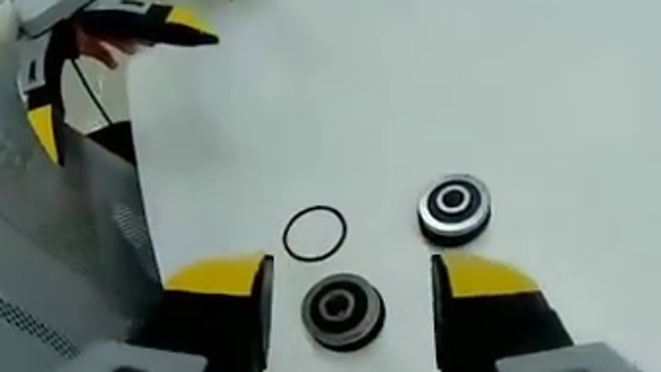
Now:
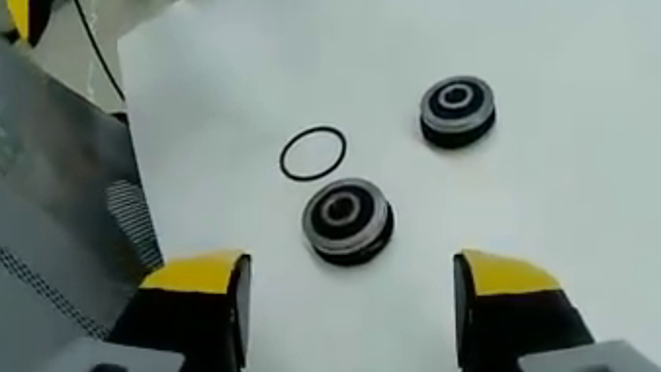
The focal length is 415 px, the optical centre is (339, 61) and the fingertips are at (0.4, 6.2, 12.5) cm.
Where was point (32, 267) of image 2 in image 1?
[49, 325]
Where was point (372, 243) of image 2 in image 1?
[366, 335]
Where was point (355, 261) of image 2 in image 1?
[350, 348]
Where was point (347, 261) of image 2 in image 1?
[342, 348]
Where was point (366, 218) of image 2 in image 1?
[360, 314]
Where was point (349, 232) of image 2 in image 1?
[345, 326]
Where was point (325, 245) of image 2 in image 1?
[323, 337]
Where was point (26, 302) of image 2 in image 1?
[46, 361]
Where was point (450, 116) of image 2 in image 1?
[448, 220]
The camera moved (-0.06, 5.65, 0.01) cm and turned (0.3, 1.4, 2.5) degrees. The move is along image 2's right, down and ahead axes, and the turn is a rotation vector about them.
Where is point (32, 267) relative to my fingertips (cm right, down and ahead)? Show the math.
Same point in image 1: (49, 325)
Lens distortion: too large to triangulate
Estimated depth ≈ 16.0 cm
Right of the camera ≈ -16.9 cm
Down from the camera ≈ 11.3 cm
From the fingertips = (right, down, depth) − fingertips = (-16.9, 11.3, 16.0) − (0.4, 6.2, 12.5) = (-17.3, 5.1, 3.5) cm
Between the fingers? no
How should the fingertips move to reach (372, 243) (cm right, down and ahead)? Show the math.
Same point in image 1: (366, 335)
Lens distortion: too large to triangulate
Estimated depth ≈ 17.1 cm
Right of the camera ≈ 1.4 cm
Down from the camera ≈ 8.1 cm
From the fingertips = (right, down, depth) − fingertips = (1.4, 8.1, 17.1) − (0.4, 6.2, 12.5) = (1.0, 1.9, 4.6) cm
Between the fingers? no
